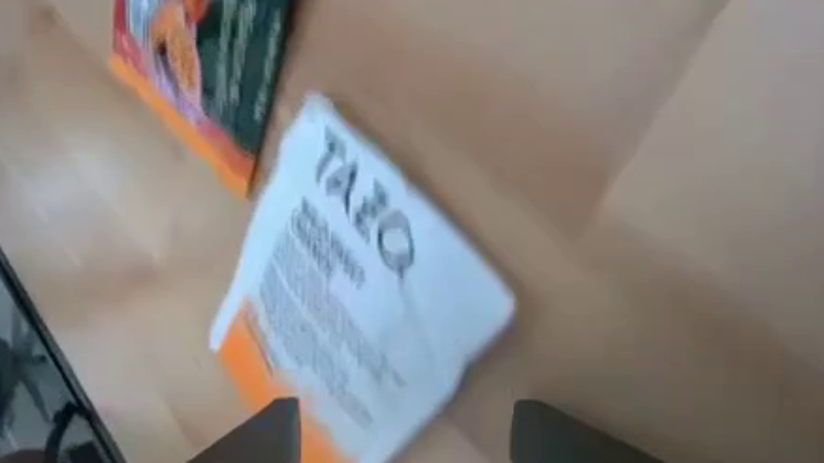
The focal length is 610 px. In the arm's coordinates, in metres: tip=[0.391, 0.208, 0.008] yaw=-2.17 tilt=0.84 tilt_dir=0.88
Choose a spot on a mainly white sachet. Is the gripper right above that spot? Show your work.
Mainly white sachet: pixel (362, 300)
Where the gripper would land: (462, 403)
Offset right in the image: about -0.023 m
Offset up in the image: about 0.017 m
Image right, in the arm's axes = (cos(yaw), sin(yaw)) = (cos(-2.17), sin(-2.17)) = (-0.564, -0.826)
Image up, in the arm's axes = (-sin(yaw), cos(yaw)) = (0.826, -0.564)
Move = offset right * image right + offset up * image up = -0.023 * (-0.564, -0.826) + 0.017 * (0.826, -0.564) = (0.027, 0.009) m
Target = tip + move = (0.391, 0.208) + (0.027, 0.009) = (0.418, 0.217) m
Distance to move = sqrt(0.027^2 + 0.009^2) = 0.028 m
Lined up (within 0.02 m)? 0.028 >= 0.02, so no
